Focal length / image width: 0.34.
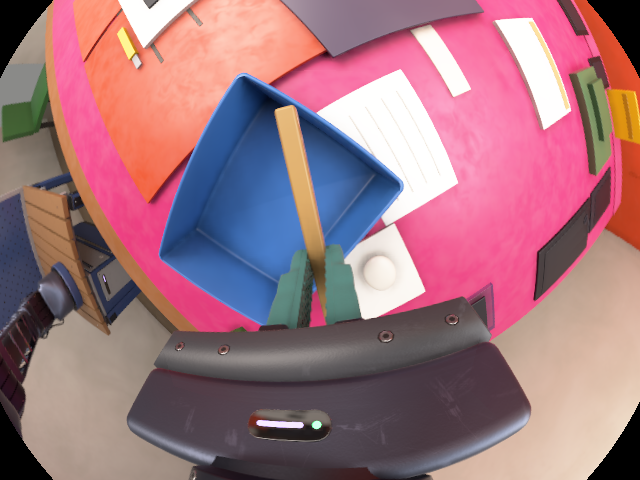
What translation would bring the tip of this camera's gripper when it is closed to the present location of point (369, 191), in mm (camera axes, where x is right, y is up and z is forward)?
(72, 84, 152)

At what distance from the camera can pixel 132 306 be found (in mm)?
1428

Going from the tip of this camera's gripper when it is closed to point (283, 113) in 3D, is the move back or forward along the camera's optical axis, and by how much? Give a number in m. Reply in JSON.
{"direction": "back", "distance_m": 0.048}

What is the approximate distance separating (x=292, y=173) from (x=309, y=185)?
0.012 m

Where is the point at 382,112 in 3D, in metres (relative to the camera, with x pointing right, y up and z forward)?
(0.096, 0.197, 0.284)

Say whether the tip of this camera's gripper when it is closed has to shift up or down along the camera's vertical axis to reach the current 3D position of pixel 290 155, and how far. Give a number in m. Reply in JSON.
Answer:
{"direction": "up", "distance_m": 0.061}

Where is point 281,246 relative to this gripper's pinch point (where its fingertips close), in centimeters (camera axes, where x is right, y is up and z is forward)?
(-6.8, 0.2, 22.4)

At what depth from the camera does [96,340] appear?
92.4cm

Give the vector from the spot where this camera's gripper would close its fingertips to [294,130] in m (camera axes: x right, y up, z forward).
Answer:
(-0.014, 0.074, -0.044)

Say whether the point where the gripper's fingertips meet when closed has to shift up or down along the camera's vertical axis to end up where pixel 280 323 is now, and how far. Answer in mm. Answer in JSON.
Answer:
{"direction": "down", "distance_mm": 21}

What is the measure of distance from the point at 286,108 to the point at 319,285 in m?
0.116

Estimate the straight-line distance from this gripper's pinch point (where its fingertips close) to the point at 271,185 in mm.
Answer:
220

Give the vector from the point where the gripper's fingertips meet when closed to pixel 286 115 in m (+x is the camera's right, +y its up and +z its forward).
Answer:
(-0.018, 0.082, -0.047)

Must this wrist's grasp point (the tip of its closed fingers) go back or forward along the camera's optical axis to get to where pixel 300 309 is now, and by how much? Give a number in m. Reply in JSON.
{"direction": "back", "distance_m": 0.058}

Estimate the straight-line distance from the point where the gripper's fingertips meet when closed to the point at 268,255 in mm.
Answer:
251

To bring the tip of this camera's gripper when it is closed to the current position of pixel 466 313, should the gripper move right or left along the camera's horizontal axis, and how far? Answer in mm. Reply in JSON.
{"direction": "right", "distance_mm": 45}

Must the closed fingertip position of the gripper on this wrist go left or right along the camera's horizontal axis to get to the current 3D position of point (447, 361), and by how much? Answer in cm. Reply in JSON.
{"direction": "right", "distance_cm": 3.1}

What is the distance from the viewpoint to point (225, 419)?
36 mm

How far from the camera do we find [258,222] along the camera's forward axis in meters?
0.359
